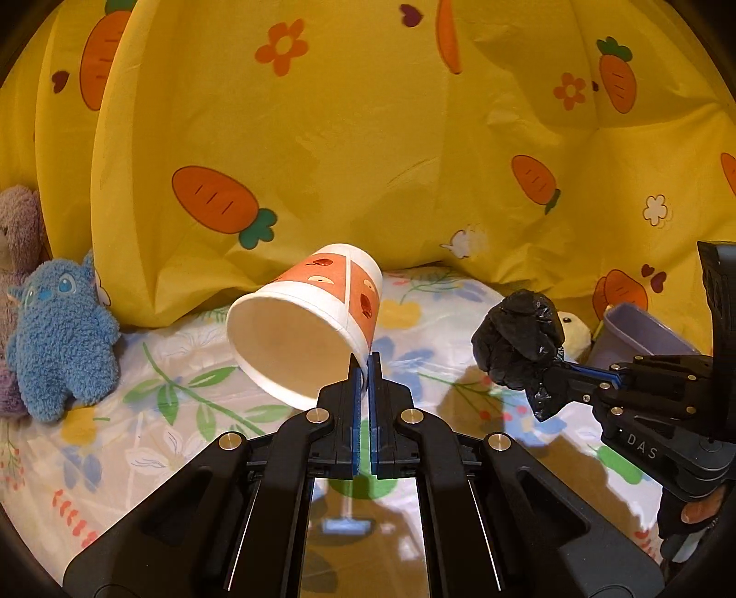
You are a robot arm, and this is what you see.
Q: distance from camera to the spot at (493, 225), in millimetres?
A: 465 mm
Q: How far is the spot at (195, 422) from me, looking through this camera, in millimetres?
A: 218 mm
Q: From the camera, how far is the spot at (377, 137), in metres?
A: 0.285 m
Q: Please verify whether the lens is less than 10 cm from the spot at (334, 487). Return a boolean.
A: False
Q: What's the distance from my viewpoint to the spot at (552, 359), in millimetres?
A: 145 mm
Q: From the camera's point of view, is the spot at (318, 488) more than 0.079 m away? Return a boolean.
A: True
